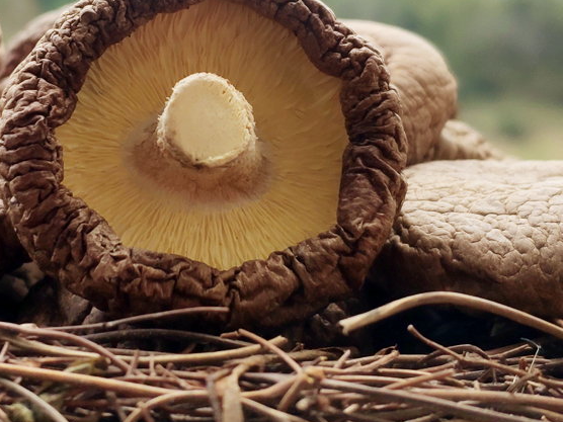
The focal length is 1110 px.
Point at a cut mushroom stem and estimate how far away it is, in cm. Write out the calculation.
Position in the image: (203, 146)
Endpoints: (151, 121), (270, 177)
Size in pixels = √((270 − 151)² + (177 − 121)²) = 132 px
Physical size ≈ 1.6 cm
Distance = focal length × physical size / size in pixels = 1110 × 1.6 / 132 = 13.5 cm
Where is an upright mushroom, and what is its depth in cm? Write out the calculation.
Position in the image: (203, 146)
Endpoints: (2, 128), (403, 164)
Size in pixels = √((403 − 2)² + (164 − 128)²) = 403 px
Physical size ≈ 5.0 cm
Distance = focal length × physical size / size in pixels = 1110 × 5.0 / 403 = 13.8 cm
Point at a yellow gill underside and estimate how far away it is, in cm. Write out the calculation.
Position in the image: (276, 118)
Endpoints: (60, 127), (343, 149)
Size in pixels = √((343 − 60)² + (149 − 127)²) = 284 px
Physical size ≈ 3.7 cm
Distance = focal length × physical size / size in pixels = 1110 × 3.7 / 284 = 14.5 cm
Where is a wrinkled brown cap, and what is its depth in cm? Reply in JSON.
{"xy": [169, 273], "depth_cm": 13.2}
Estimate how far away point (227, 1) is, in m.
0.139
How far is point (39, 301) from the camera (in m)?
0.150
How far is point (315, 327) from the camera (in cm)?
14.3
